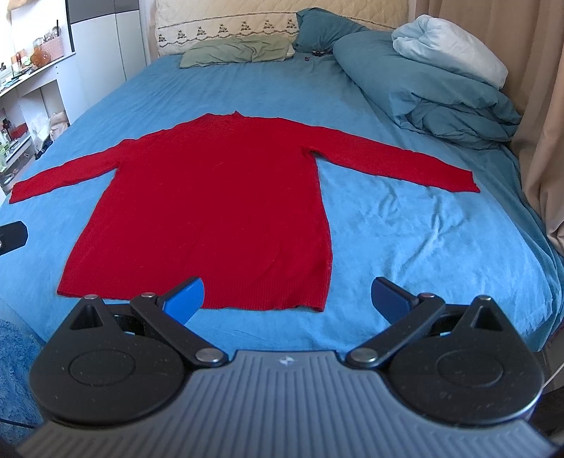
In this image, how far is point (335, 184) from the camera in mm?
463

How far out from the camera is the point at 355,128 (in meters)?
0.66

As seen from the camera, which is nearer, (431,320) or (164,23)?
(431,320)

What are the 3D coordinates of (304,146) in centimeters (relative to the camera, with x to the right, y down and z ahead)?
(3.9, -17.1, 54.5)

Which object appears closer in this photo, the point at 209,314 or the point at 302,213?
the point at 209,314

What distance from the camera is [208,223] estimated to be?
0.37 m

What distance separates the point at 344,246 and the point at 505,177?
0.57 meters

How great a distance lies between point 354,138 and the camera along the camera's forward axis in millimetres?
592

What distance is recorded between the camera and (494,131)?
1.835 ft

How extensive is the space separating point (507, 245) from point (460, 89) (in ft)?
1.50

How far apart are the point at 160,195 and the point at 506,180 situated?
82.0 cm

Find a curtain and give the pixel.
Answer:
(543,123)

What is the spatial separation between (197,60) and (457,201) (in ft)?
4.82

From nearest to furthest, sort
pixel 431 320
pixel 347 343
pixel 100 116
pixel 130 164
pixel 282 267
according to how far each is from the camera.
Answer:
pixel 431 320
pixel 347 343
pixel 282 267
pixel 130 164
pixel 100 116

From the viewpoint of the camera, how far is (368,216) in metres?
0.40

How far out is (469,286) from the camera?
0.30m

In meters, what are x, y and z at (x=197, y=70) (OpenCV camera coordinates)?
(-0.487, -0.847, 1.188)

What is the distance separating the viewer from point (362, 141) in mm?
585
